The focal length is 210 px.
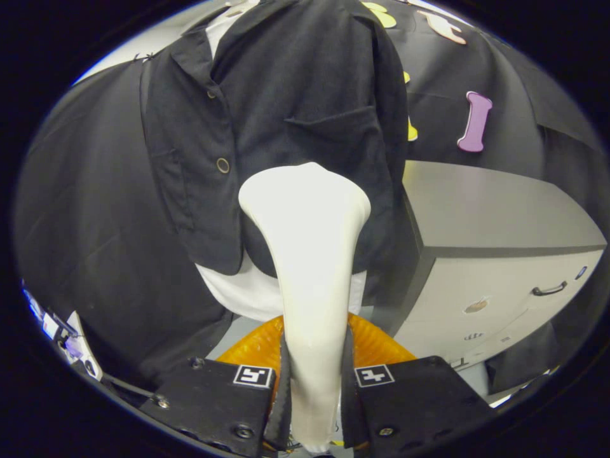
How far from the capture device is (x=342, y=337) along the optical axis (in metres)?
0.100

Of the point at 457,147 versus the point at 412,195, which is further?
the point at 457,147

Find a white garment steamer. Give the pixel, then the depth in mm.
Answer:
(307, 254), 119 mm

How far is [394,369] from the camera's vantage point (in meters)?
0.058

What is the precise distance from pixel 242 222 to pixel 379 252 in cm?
20.0

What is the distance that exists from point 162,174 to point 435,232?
38.4 centimetres

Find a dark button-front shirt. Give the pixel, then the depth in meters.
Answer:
(281, 102), 0.189 meters

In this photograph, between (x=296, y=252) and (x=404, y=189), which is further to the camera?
(x=404, y=189)

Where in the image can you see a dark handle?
(549,292)

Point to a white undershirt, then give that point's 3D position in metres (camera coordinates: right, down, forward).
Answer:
[244,292], at (-0.117, 0.136, 0.360)

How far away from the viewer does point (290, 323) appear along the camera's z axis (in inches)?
4.19

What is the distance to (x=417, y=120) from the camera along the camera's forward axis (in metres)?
0.509

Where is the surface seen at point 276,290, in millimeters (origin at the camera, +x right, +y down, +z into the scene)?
(-50, 121, 339)

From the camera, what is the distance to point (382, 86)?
0.176 meters

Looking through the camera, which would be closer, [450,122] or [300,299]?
[300,299]

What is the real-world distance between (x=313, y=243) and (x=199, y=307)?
1242mm

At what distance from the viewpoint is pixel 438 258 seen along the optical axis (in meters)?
0.158

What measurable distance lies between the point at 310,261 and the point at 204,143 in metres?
0.229

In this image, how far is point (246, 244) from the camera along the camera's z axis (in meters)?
0.285

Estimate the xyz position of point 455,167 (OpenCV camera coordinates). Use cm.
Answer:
(31.0, -15.1, 32.3)

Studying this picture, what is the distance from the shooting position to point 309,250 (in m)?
0.120

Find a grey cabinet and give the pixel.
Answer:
(497, 222)
